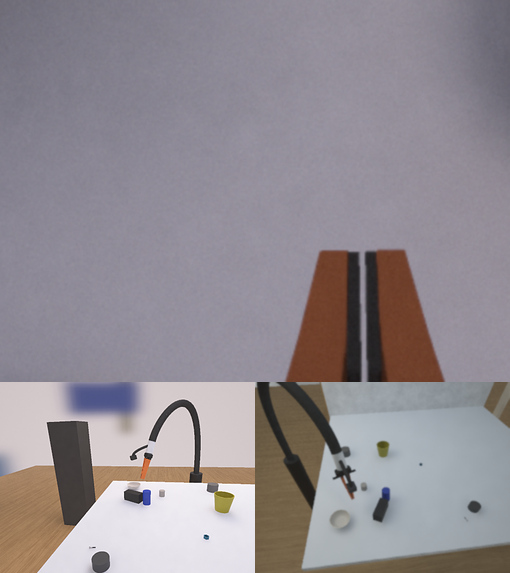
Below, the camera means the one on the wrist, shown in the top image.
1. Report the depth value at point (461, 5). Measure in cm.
Maybe 18 cm.
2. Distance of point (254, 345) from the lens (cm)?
I'd estimate 21 cm.
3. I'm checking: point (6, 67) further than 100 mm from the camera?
yep
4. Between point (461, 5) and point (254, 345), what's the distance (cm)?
It's about 11 cm.
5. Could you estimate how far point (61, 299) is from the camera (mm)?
Its depth is about 220 mm.
